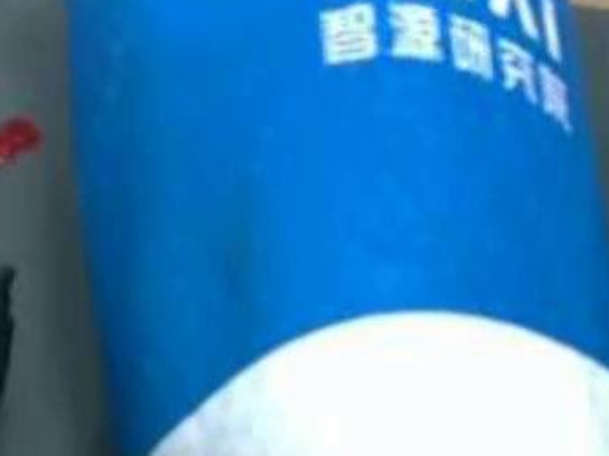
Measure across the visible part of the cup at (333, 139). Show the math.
Real size ≈ 6.7 cm
Edges: (75, 178), (586, 102)
Size in the image = sqrt((586 - 75)^2 + (178 - 102)^2) = 517 px
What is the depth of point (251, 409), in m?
0.090
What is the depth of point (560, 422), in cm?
9.0
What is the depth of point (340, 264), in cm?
9.0
